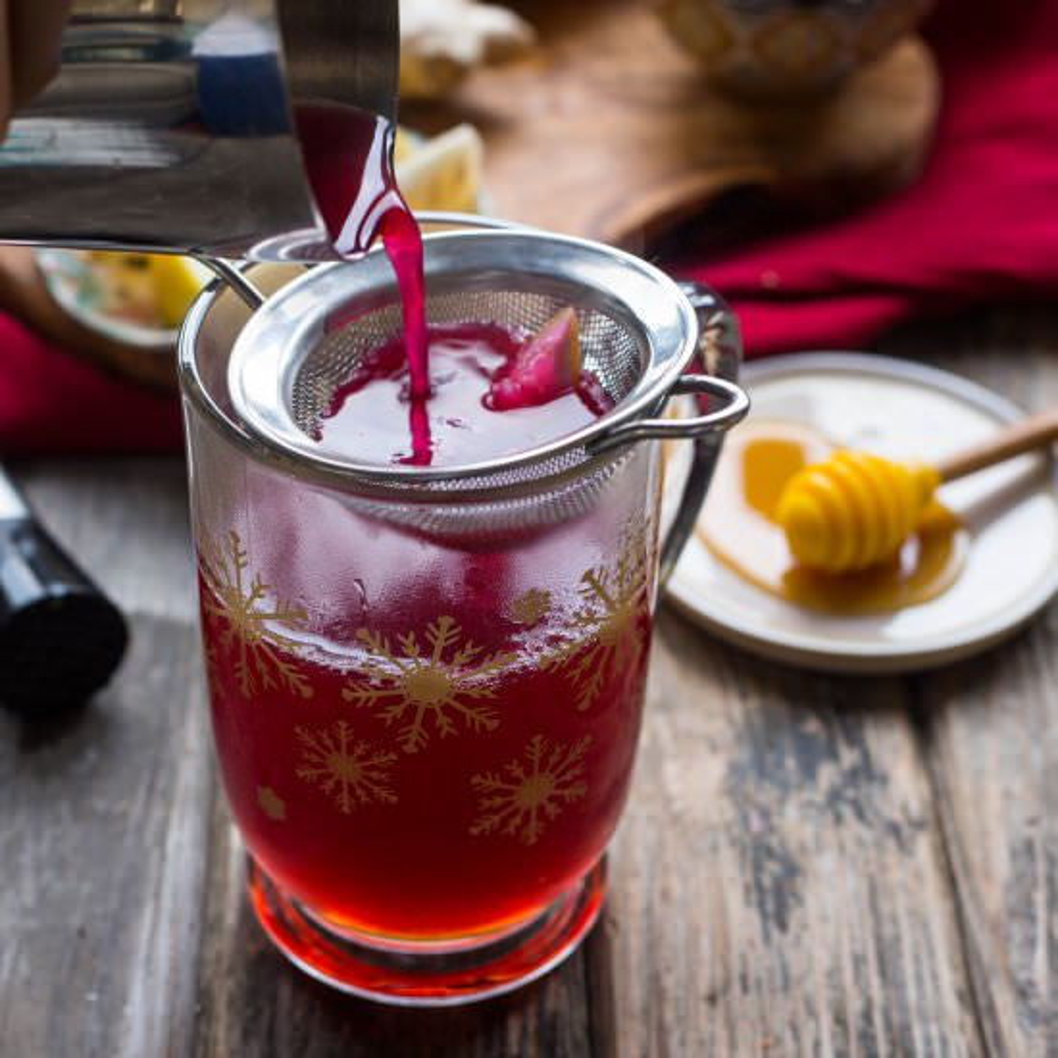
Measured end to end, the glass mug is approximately 134 millimetres.
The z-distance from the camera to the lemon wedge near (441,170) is 650 millimetres.
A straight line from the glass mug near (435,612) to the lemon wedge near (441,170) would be 245 millimetres long.
